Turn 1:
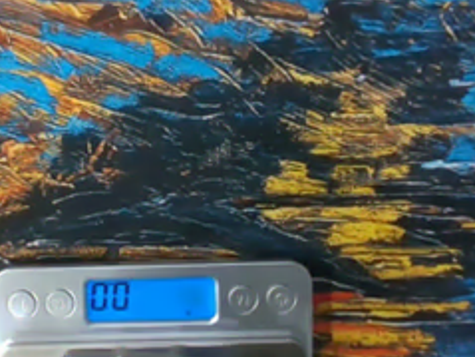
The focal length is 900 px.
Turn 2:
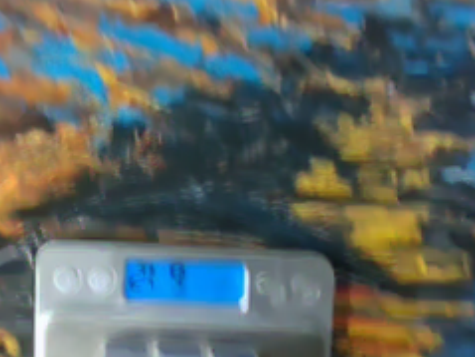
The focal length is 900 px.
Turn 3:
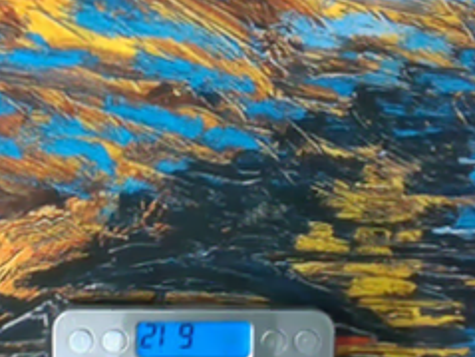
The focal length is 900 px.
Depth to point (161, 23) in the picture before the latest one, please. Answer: 31.6 centimeters
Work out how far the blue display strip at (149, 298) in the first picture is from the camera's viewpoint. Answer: 29.0 centimeters
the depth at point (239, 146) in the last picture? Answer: 33.6 centimeters
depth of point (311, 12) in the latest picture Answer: 33.3 centimeters
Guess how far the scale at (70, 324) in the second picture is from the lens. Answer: 31.2 centimeters
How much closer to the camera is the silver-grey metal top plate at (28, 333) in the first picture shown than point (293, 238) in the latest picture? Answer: 5.6 centimeters
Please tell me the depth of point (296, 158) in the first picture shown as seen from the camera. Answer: 29.9 centimeters
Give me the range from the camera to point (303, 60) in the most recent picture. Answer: 33.5 centimeters
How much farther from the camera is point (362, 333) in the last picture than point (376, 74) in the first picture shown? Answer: 5.1 centimeters
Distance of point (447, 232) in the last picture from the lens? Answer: 34.7 centimeters
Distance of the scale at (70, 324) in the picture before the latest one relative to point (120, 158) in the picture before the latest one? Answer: 6.1 centimeters
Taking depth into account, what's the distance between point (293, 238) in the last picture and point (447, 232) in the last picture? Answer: 5.8 centimeters
